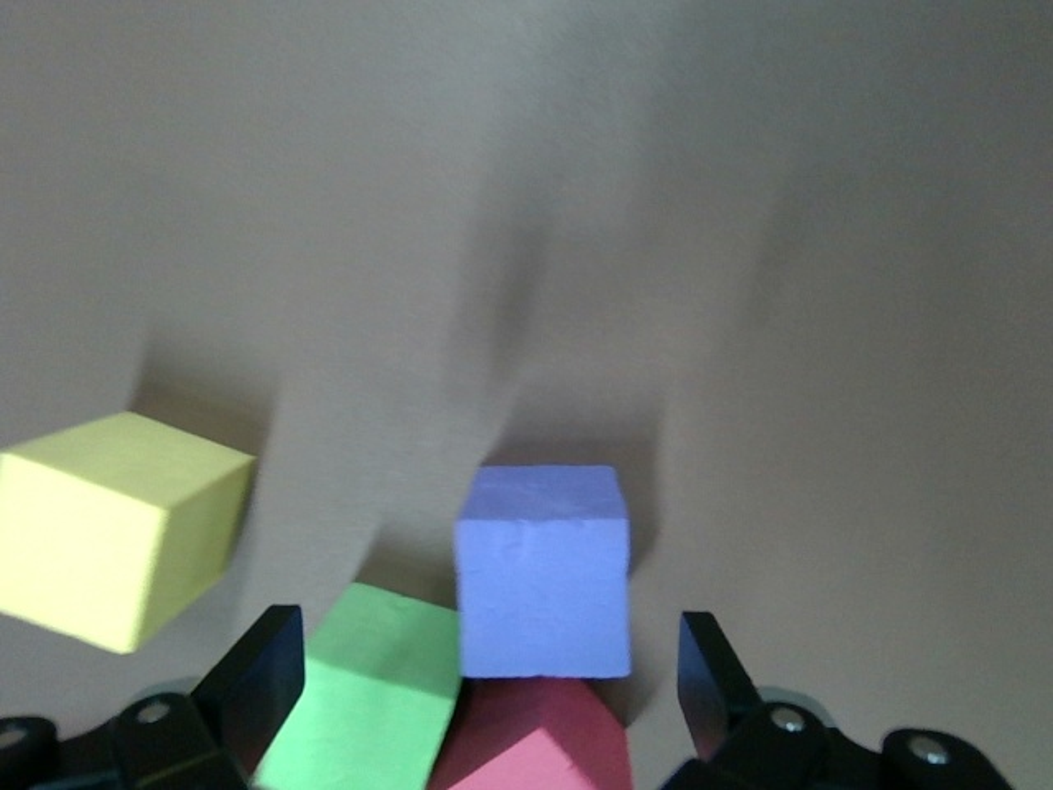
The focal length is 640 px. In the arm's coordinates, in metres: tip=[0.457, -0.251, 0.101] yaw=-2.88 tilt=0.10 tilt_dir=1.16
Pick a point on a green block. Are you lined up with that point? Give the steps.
Green block: pixel (367, 723)
Going straight down, the gripper lands at: (511, 558)
Offset right in the picture ≈ -0.054 m
Offset up in the picture ≈ -0.063 m
Picture right, in the arm's axes = (cos(yaw), sin(yaw)) = (cos(-2.88), sin(-2.88)) = (-0.966, -0.259)
Picture up, in the arm's axes = (-sin(yaw), cos(yaw)) = (0.259, -0.966)
Move = offset right × picture right + offset up × picture up = -0.054 × (-0.966, -0.259) + (-0.063) × (0.259, -0.966) = (0.036, 0.075) m
Target = tip + move = (0.457, -0.251) + (0.036, 0.075) = (0.493, -0.176) m
Length of the move = √(0.036² + 0.075²) = 0.083 m
Lined up (within 0.02 m)? 0.083 ≥ 0.02, so no
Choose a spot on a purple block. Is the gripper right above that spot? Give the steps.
Purple block: pixel (543, 530)
Going straight down, the gripper lands at: (511, 558)
Offset right in the picture ≈ 0.011 m
Offset up in the picture ≈ 0.010 m
Picture right, in the arm's axes = (cos(yaw), sin(yaw)) = (cos(-2.88), sin(-2.88)) = (-0.966, -0.259)
Picture up, in the arm's axes = (-sin(yaw), cos(yaw)) = (0.259, -0.966)
Move = offset right × picture right + offset up × picture up = 0.011 × (-0.966, -0.259) + 0.010 × (0.259, -0.966) = (-0.008, -0.013) m
Target = tip + move = (0.457, -0.251) + (-0.008, -0.013) = (0.449, -0.264) m
Length of the move = √((-0.008)² + (-0.013)²) = 0.015 m
Lined up (within 0.02 m)? 0.015 < 0.02, so yes
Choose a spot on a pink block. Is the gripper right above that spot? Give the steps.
Pink block: pixel (528, 733)
Going straight down, the gripper lands at: (511, 558)
Offset right in the picture ≈ 0.004 m
Offset up in the picture ≈ -0.068 m
Picture right, in the arm's axes = (cos(yaw), sin(yaw)) = (cos(-2.88), sin(-2.88)) = (-0.966, -0.259)
Picture up, in the arm's axes = (-sin(yaw), cos(yaw)) = (0.259, -0.966)
Move = offset right × picture right + offset up × picture up = 0.004 × (-0.966, -0.259) + (-0.068) × (0.259, -0.966) = (-0.021, 0.065) m
Target = tip + move = (0.457, -0.251) + (-0.021, 0.065) = (0.436, -0.186) m
Length of the move = √((-0.021)² + 0.065²) = 0.068 m
Lined up (within 0.02 m)? 0.068 ≥ 0.02, so no
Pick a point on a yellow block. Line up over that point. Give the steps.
Yellow block: pixel (122, 502)
Going straight down, the gripper lands at: (511, 558)
Offset right in the picture ≈ -0.131 m
Offset up in the picture ≈ 0.023 m
Picture right, in the arm's axes = (cos(yaw), sin(yaw)) = (cos(-2.88), sin(-2.88)) = (-0.966, -0.259)
Picture up, in the arm's axes = (-sin(yaw), cos(yaw)) = (0.259, -0.966)
Move = offset right × picture right + offset up × picture up = -0.131 × (-0.966, -0.259) + 0.023 × (0.259, -0.966) = (0.133, 0.012) m
Target = tip + move = (0.457, -0.251) + (0.133, 0.012) = (0.590, -0.239) m
Length of the move = √(0.133² + 0.012²) = 0.134 m
Already lined up (within 0.02 m)? 0.134 ≥ 0.02, so no
